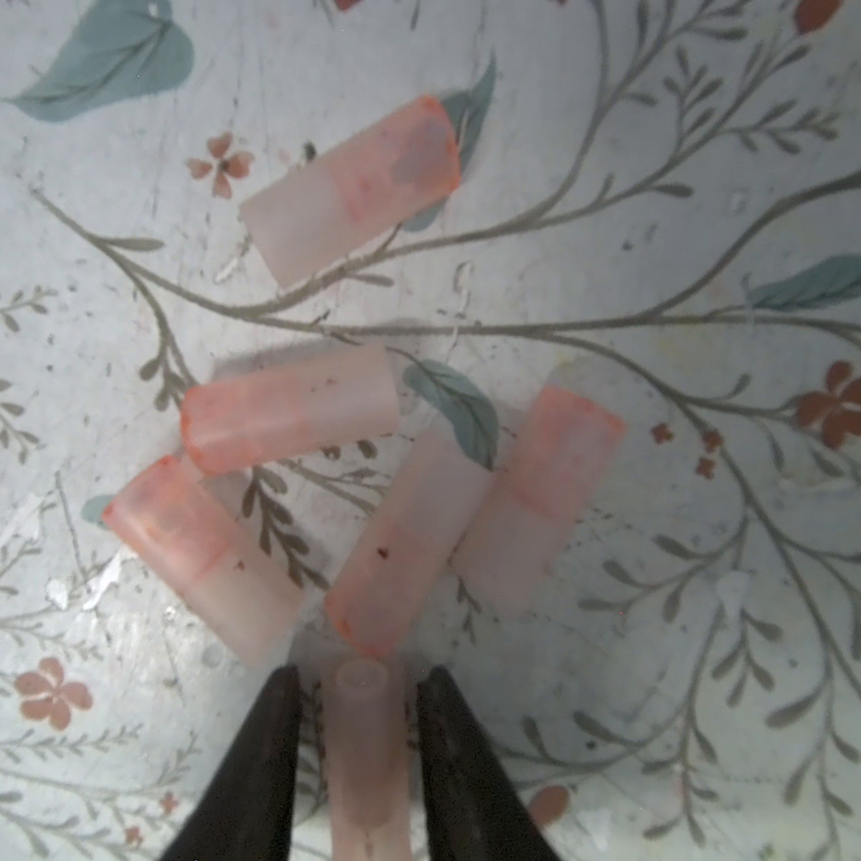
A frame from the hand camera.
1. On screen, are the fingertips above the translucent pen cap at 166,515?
No
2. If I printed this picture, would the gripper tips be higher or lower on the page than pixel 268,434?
Lower
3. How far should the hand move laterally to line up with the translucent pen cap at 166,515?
Left: 3.4 cm
